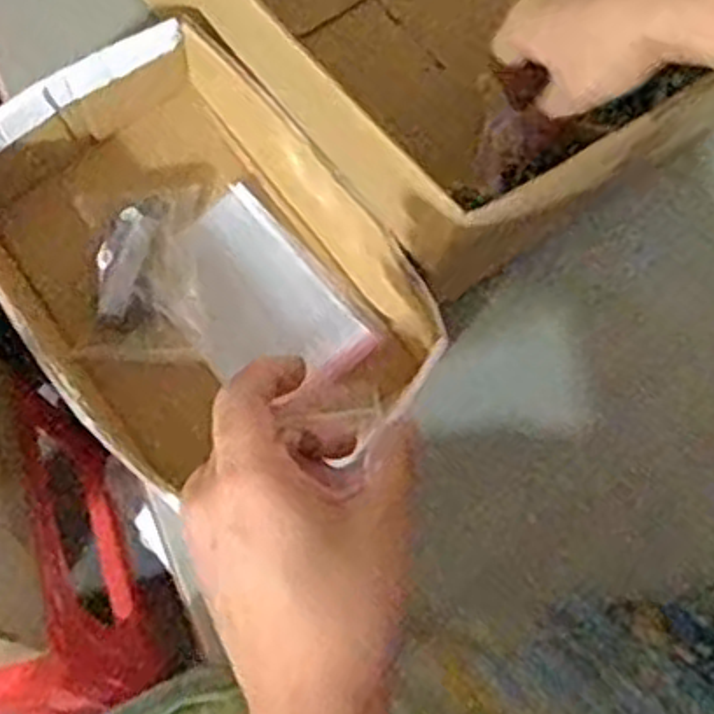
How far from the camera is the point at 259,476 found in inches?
14.00

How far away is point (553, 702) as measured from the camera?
468 millimetres

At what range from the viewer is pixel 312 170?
0.562m

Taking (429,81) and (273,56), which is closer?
(273,56)

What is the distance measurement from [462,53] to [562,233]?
135 mm

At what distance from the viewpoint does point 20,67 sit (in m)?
0.636

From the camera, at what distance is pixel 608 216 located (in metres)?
0.622

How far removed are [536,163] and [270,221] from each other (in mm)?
155

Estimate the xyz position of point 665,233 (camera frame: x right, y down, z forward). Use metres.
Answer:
(0.174, -0.073, 0.628)

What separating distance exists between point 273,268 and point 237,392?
0.745 feet

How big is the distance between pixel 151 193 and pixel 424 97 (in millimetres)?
187

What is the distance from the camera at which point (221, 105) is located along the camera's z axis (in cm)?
60.5

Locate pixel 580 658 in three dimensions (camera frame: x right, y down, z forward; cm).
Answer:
(9.3, 12.9, 48.4)

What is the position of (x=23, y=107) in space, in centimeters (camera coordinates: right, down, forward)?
(-18.5, -13.9, 54.7)

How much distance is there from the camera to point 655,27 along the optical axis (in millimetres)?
483

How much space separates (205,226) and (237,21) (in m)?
0.124

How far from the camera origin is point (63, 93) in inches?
21.90

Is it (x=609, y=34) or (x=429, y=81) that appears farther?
(x=429, y=81)

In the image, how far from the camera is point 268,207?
2.001 feet

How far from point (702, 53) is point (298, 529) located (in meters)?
0.280
